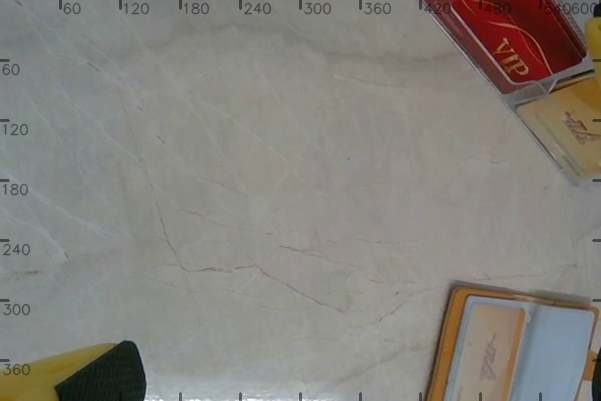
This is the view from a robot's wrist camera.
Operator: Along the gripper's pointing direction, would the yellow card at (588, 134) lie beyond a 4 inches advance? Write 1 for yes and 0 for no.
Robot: 1
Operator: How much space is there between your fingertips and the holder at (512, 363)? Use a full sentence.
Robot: Measured from the fingertips, the holder at (512, 363) is 10.7 inches away.
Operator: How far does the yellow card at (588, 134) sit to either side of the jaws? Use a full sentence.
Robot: The off-center distance of the yellow card at (588, 134) from the gripper centerline is 6.0 inches right.
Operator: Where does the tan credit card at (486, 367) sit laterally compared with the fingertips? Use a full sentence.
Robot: I need to move sideways to line up with the tan credit card at (486, 367), and the move is 3.3 inches right.
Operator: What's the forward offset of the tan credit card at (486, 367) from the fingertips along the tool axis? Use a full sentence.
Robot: The axial distance from the jaws to the tan credit card at (486, 367) is 6.4 inches.
